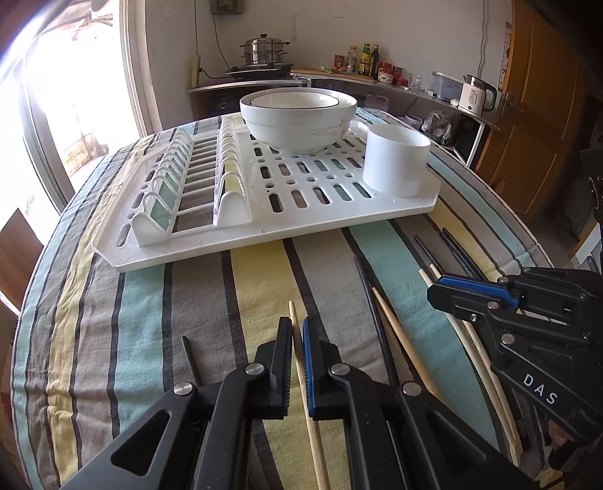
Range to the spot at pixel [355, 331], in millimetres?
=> About 145 mm.
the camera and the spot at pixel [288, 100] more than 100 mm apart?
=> Yes.
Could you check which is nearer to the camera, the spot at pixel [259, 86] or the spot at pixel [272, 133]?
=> The spot at pixel [272, 133].
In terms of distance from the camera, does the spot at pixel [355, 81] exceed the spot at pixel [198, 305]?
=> Yes.
